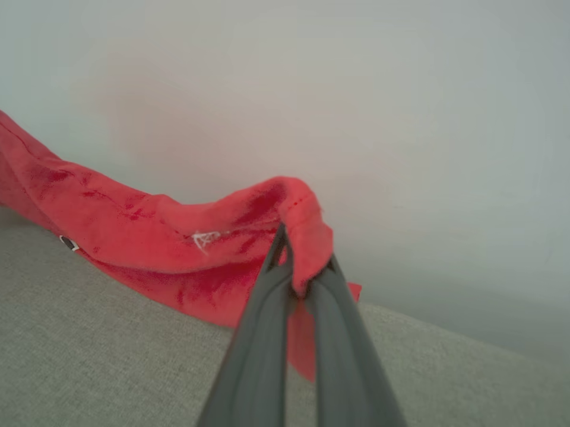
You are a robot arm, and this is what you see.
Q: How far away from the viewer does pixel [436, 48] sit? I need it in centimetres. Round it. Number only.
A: 22
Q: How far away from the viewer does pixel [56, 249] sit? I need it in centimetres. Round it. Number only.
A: 24
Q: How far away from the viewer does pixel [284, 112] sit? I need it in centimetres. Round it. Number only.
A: 30
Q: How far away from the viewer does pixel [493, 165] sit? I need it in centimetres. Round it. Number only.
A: 26
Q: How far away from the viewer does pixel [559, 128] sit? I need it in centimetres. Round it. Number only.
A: 22
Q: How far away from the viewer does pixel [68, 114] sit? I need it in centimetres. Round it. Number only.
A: 43
